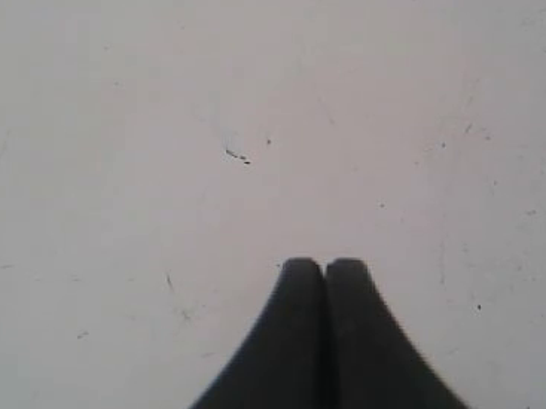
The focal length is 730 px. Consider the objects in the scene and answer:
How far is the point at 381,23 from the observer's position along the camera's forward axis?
0.386 m

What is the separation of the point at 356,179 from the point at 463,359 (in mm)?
88

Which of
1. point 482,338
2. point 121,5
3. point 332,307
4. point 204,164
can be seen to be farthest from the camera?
point 121,5

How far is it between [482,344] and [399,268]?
0.041m

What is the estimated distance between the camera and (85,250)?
291 mm

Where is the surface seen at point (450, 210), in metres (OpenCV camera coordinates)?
(0.073, 0.003, 0.302)

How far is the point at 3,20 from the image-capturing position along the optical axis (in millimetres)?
385

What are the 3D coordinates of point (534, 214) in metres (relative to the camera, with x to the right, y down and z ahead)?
(0.108, 0.004, 0.301)

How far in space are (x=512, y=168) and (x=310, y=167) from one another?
0.291ft

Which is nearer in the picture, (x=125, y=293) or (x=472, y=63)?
(x=125, y=293)

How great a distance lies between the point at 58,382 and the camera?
10.16 inches

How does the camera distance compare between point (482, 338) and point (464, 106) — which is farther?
point (464, 106)

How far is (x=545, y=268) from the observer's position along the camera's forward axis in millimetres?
284

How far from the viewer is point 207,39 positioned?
14.81 inches

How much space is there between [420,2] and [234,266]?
203 millimetres

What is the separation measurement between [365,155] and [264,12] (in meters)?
0.117

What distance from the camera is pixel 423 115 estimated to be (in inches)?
13.35

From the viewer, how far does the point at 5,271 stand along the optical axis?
0.936 feet

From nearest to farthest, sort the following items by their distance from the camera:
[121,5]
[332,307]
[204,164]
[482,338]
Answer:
[332,307] < [482,338] < [204,164] < [121,5]

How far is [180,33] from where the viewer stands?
0.379 m

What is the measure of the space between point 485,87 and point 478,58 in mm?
22

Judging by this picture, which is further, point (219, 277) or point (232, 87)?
point (232, 87)

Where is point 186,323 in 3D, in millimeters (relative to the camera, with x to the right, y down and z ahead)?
(-30, 42, 271)
